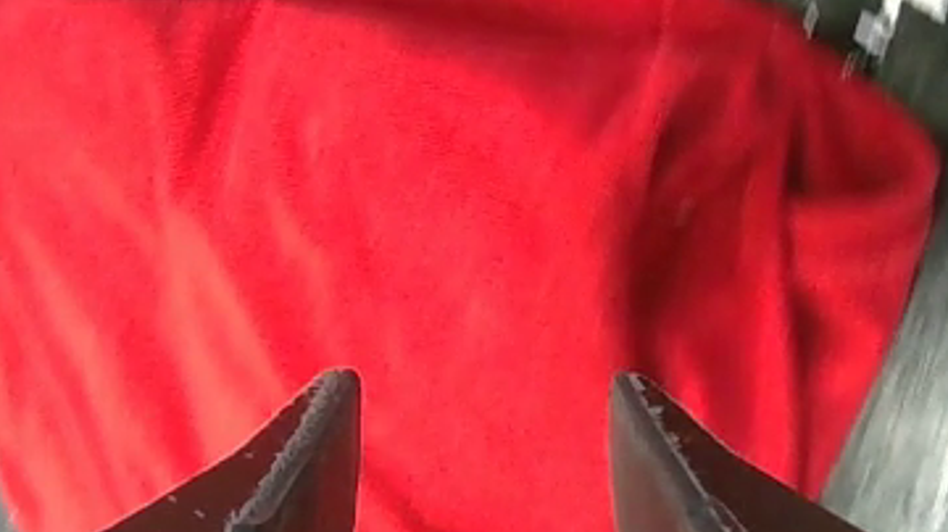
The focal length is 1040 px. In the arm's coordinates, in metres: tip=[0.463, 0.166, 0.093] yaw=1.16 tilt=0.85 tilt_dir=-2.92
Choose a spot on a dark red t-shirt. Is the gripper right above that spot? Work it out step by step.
Dark red t-shirt: pixel (256, 169)
Spot straight below the gripper: (614, 326)
Offset right in the image ≈ -0.085 m
Offset up in the image ≈ 0.022 m
Image right, in the arm's axes = (cos(yaw), sin(yaw)) = (cos(1.16), sin(1.16)) = (0.399, 0.917)
Image up, in the arm's axes = (-sin(yaw), cos(yaw)) = (-0.917, 0.399)
Move = offset right × image right + offset up × image up = -0.085 × (0.399, 0.917) + 0.022 × (-0.917, 0.399) = (-0.054, -0.069) m
Target = tip + move = (0.463, 0.166) + (-0.054, -0.069) = (0.409, 0.097) m
Length of the move = √((-0.054)² + (-0.069)²) = 0.088 m
Lined up (within 0.02 m)? 0.088 ≥ 0.02, so no
